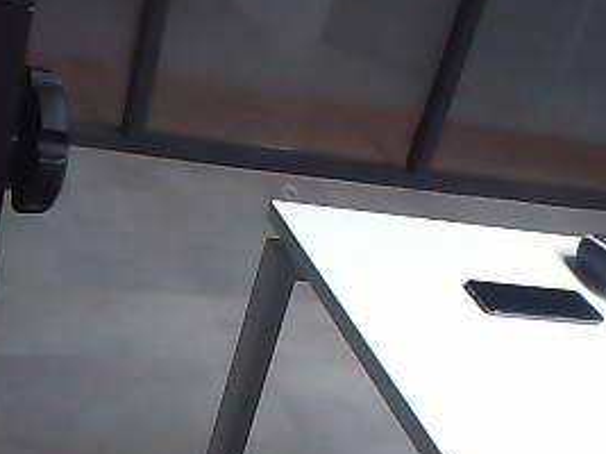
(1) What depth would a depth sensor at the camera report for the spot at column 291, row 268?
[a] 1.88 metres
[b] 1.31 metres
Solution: b
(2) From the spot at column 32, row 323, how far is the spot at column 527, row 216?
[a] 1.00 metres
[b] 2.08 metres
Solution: b
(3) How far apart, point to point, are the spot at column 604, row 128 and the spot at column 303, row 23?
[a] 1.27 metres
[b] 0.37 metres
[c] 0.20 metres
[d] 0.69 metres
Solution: a
